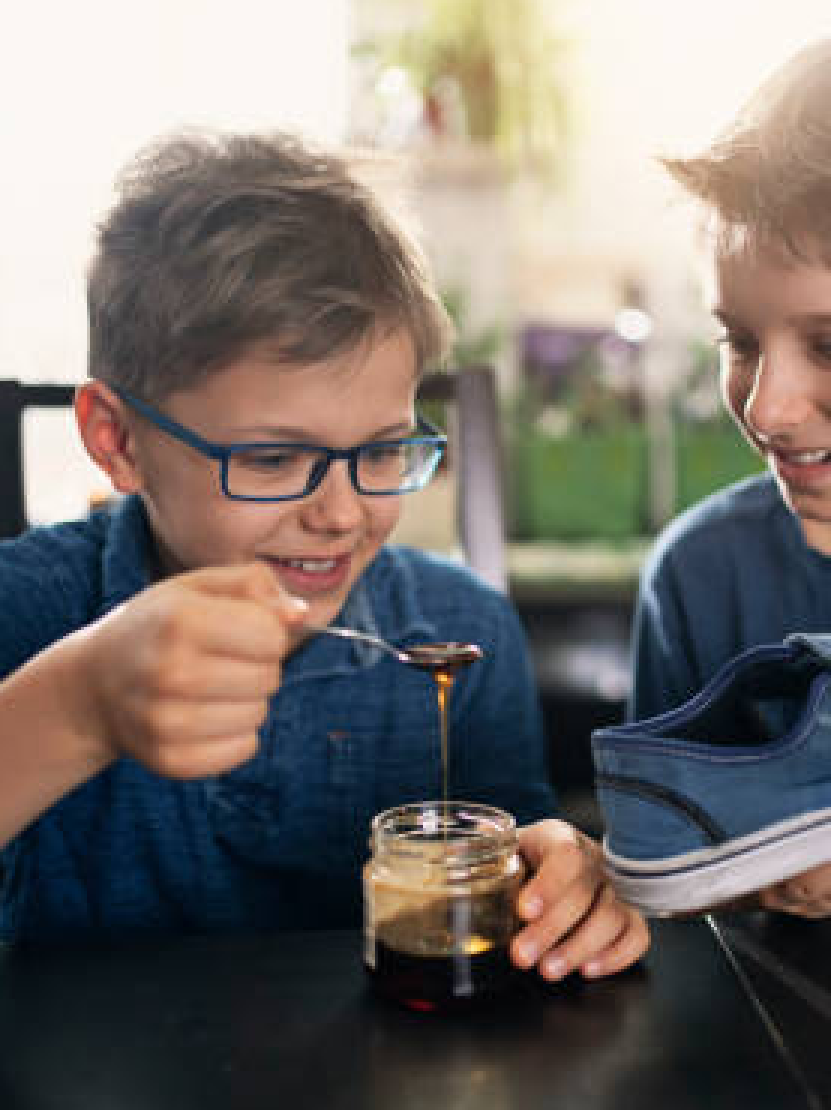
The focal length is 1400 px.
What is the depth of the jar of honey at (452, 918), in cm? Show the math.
Endpoints: (443, 800), (443, 1008)
Physical size ≈ 10.3 cm
Size in the image = 1008 - 800 = 208 px
Distance = focal length × physical size / size in the image = 1400 × 10.3 / 208 = 69.3 cm
